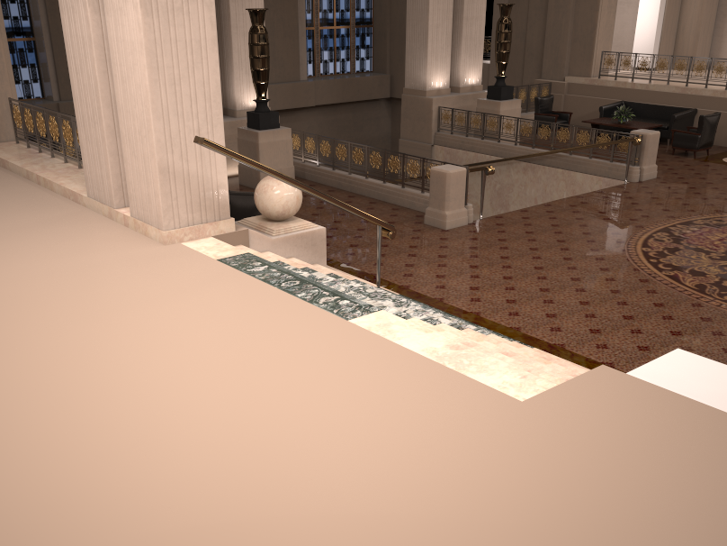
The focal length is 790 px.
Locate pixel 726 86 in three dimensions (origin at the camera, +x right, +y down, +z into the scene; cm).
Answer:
(775, -394, 1761)

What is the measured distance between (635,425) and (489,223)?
7.64 m

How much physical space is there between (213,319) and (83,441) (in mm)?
1713

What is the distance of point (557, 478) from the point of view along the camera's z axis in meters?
3.67

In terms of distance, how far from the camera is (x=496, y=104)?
17043 millimetres

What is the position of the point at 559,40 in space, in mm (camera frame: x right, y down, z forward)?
(4837, -5696, 20492)

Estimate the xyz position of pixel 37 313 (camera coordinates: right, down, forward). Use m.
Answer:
(-2.34, 0.29, 5.67)

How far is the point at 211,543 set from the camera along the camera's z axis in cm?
320

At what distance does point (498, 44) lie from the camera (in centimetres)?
1695

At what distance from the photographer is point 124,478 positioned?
366 cm

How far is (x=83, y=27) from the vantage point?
760 cm

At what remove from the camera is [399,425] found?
163 inches

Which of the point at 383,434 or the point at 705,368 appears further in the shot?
the point at 705,368

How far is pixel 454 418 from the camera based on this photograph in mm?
4224

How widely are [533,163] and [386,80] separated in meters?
10.6

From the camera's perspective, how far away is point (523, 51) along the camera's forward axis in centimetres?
2159

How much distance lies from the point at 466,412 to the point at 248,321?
6.22ft

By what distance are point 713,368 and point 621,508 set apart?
2.12 meters

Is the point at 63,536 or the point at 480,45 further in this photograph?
the point at 480,45

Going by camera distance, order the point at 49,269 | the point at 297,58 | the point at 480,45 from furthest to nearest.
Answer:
the point at 297,58, the point at 480,45, the point at 49,269

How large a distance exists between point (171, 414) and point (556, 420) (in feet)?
6.84

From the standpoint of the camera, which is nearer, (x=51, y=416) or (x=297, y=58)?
(x=51, y=416)

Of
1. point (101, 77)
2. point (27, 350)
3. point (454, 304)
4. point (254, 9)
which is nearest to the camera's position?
point (27, 350)
